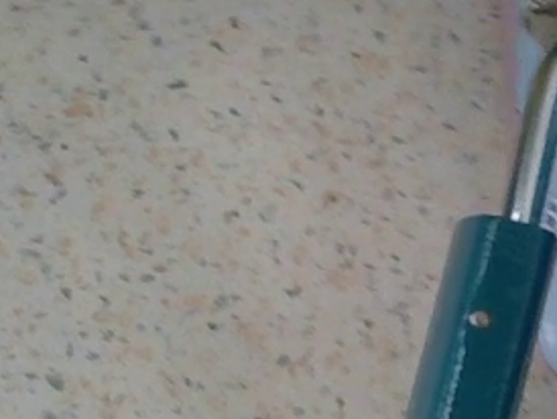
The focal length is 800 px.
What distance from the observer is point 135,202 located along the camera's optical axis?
0.662 feet

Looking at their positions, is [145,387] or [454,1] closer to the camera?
[145,387]

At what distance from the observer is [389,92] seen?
211 millimetres

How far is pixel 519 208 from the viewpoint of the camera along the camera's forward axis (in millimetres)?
75

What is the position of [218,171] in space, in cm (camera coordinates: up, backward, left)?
(0.9, -20.4, 1.4)

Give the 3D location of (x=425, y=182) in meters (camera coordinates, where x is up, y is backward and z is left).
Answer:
(0.007, -0.207, -0.039)

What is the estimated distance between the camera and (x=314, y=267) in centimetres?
20.1

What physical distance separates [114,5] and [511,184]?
15.6cm

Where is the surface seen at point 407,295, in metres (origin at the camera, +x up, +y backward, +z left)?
(-0.022, -0.201, -0.033)

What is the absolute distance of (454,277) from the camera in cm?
7.4

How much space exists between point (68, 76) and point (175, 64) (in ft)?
0.084

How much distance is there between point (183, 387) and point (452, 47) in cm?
11.3

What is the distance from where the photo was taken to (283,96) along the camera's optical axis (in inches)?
8.22

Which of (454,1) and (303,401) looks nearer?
(303,401)

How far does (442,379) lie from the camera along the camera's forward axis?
0.235 feet

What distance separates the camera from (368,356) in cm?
19.8

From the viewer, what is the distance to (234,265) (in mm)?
200

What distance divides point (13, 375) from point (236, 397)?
5.1 centimetres

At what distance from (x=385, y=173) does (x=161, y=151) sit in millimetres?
56

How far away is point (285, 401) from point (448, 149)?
78 mm
